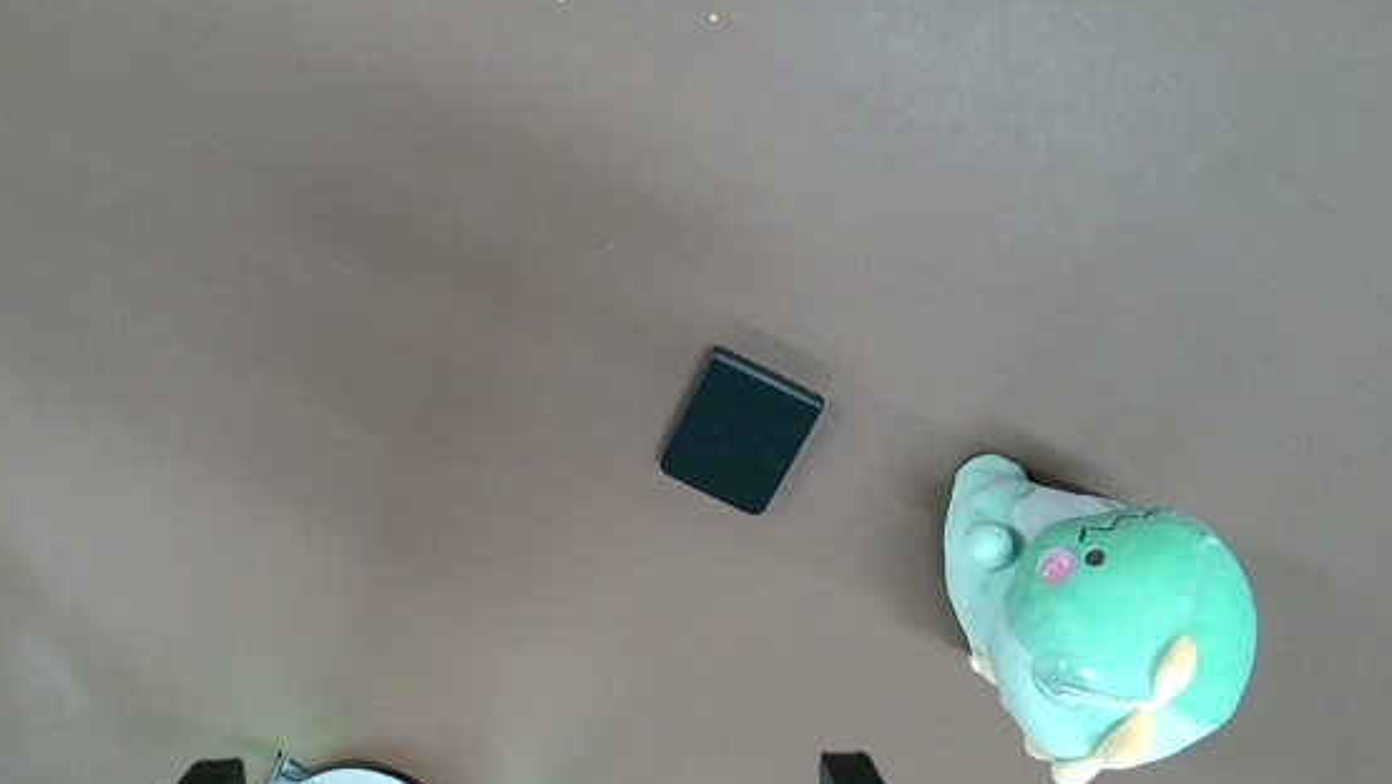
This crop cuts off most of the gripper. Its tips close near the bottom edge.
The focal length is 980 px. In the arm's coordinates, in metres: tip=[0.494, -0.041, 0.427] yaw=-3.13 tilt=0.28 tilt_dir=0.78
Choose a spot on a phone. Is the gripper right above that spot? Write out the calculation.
Phone: pixel (744, 430)
Where the gripper would land: (724, 297)
Gap right in the image ~ 0.015 m
Gap up in the image ~ -0.079 m
Image right, in the arm's axes = (cos(yaw), sin(yaw)) = (cos(-3.13), sin(-3.13)) = (-1.000, -0.012)
Image up, in the arm's axes = (-sin(yaw), cos(yaw)) = (0.012, -1.000)
Move = gap right * image right + gap up * image up = 0.015 * (-1.000, -0.012) + (-0.079) * (0.012, -1.000) = (-0.016, 0.079) m
New position = tip + move = (0.494, -0.041) + (-0.016, 0.079) = (0.478, 0.038) m
Length of the move = sqrt((-0.016)**2 + 0.079**2) = 0.081 m
Lined up (within 0.02 m)? 0.081 >= 0.02, so no
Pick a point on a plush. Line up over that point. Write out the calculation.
Plush: pixel (1096, 631)
Where the gripper would land: (724, 297)
Gap right in the image ~ 0.174 m
Gap up in the image ~ -0.108 m
Image right, in the arm's axes = (cos(yaw), sin(yaw)) = (cos(-3.13), sin(-3.13)) = (-1.000, -0.012)
Image up, in the arm's axes = (-sin(yaw), cos(yaw)) = (0.012, -1.000)
Move = gap right * image right + gap up * image up = 0.174 * (-1.000, -0.012) + (-0.108) * (0.012, -1.000) = (-0.175, 0.106) m
New position = tip + move = (0.494, -0.041) + (-0.175, 0.106) = (0.319, 0.065) m
Length of the move = sqrt((-0.175)**2 + 0.106**2) = 0.205 m
Lined up before moving (within 0.02 m)? 0.205 >= 0.02, so no
